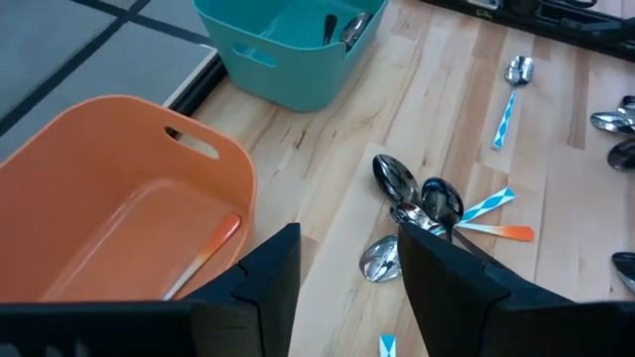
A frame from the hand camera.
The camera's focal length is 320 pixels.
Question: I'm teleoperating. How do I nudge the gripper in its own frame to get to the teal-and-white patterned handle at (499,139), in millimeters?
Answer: right: 223 mm; down: 35 mm; forward: 318 mm

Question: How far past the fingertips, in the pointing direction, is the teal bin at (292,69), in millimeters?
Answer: 270 mm

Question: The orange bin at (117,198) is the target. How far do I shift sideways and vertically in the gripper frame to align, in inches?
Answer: left: 8.9 in; down: 3.1 in

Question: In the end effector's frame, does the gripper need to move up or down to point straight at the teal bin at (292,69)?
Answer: up

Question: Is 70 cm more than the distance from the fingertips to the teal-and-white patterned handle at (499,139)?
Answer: yep

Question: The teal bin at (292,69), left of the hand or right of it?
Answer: left

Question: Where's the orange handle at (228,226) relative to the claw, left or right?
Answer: left

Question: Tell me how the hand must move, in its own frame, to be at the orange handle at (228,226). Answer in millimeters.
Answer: left: 110 mm; down: 108 mm; forward: 211 mm

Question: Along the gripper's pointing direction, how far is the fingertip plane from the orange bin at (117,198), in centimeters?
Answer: 21.5 cm

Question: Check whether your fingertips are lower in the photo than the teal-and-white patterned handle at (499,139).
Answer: yep

